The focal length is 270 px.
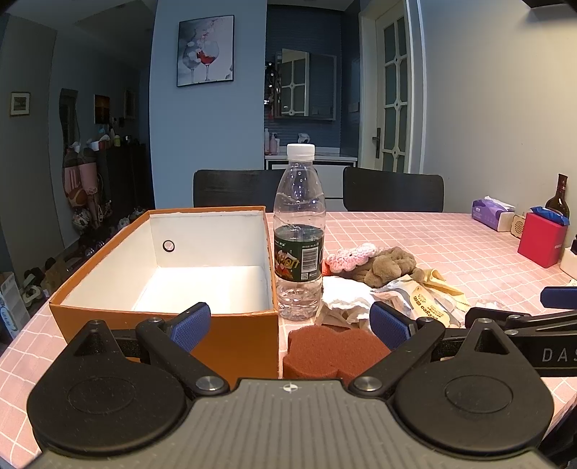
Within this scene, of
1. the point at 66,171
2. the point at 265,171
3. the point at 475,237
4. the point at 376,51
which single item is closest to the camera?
the point at 475,237

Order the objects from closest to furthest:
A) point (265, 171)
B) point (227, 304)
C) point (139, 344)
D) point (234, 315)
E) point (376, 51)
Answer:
point (139, 344) → point (234, 315) → point (227, 304) → point (265, 171) → point (376, 51)

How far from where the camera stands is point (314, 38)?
2116 millimetres

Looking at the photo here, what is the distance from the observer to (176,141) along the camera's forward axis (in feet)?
5.981

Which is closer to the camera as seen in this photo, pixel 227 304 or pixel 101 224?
pixel 227 304

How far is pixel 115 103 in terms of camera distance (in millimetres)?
2690

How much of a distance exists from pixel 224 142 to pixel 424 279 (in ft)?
5.968

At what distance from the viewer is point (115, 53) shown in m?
2.313

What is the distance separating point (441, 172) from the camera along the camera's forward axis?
1.138 meters

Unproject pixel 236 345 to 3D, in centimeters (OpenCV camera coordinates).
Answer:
(-4.1, 7.9, 19.0)

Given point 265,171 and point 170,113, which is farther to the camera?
point 170,113

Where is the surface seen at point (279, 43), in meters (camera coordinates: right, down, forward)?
(-0.106, -1.908, 2.099)

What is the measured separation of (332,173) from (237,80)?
3.492ft

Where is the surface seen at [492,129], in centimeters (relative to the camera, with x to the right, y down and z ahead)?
(78.2, -43.1, 75.5)

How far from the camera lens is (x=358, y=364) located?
0.239m

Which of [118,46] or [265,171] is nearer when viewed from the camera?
[265,171]

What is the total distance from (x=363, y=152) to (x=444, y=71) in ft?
3.629

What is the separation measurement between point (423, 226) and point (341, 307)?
561 mm

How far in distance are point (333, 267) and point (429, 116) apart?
3.968 ft

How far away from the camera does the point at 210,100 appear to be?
1.738 meters

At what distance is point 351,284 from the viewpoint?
0.354 metres

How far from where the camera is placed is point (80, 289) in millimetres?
212

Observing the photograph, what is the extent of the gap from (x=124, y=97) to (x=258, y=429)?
4.172 metres
